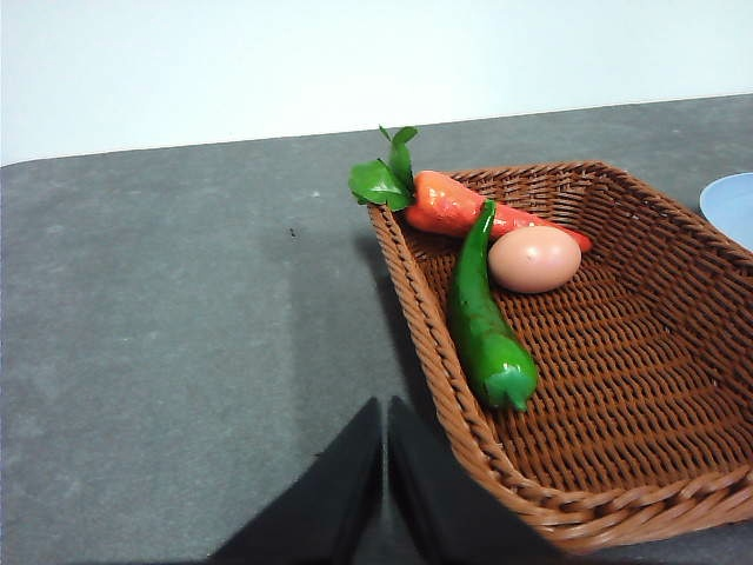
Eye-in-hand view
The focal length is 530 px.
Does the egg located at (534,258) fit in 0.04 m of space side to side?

No.

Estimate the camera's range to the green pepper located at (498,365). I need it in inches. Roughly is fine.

The green pepper located at (498,365) has a depth from the camera of 10 in.

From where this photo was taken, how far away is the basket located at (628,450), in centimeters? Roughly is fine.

From where the picture was taken, the basket located at (628,450) is about 25 cm away.

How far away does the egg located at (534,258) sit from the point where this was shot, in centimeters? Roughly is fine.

Measured from the camera, the egg located at (534,258) is 34 cm away.

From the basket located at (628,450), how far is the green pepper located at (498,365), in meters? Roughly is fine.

As the crow flies, the basket located at (628,450) to the green pepper located at (498,365) is 0.07 m.

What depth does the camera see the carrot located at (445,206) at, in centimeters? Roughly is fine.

The z-distance from the camera to the carrot located at (445,206) is 37 cm.

